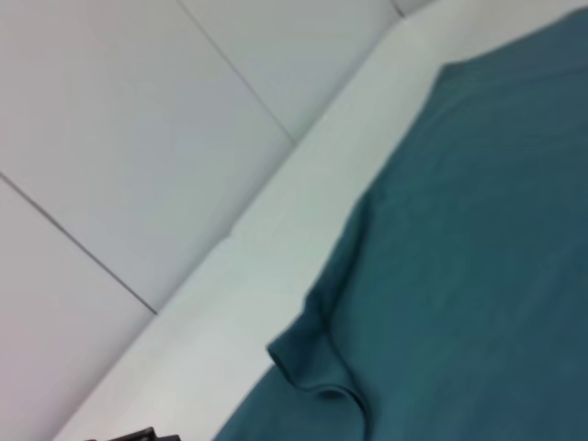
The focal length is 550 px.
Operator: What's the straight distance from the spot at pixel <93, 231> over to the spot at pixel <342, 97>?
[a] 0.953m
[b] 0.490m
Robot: [b] 0.490m
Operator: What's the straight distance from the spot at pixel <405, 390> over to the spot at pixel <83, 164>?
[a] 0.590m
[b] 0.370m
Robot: [a] 0.590m
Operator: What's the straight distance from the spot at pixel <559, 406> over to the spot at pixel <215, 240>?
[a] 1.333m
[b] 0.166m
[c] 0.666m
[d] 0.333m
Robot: [c] 0.666m
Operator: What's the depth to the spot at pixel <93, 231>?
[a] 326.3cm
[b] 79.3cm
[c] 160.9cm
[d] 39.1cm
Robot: [b] 79.3cm
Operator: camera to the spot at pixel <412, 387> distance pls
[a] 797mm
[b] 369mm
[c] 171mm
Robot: [b] 369mm
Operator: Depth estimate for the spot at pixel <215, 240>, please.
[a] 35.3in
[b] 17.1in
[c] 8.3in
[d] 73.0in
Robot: [a] 35.3in
